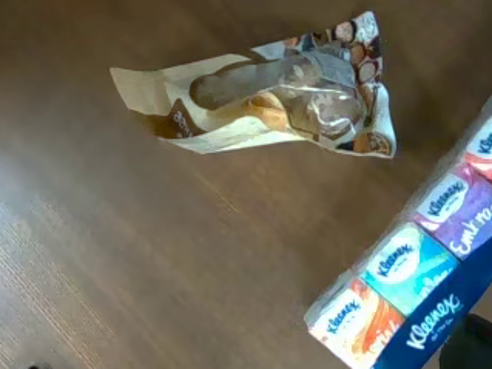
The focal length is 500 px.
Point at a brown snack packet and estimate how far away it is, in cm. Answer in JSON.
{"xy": [292, 91], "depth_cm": 37.3}
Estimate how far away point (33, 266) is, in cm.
44.3
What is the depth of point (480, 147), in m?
0.344
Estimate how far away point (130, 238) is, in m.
0.433
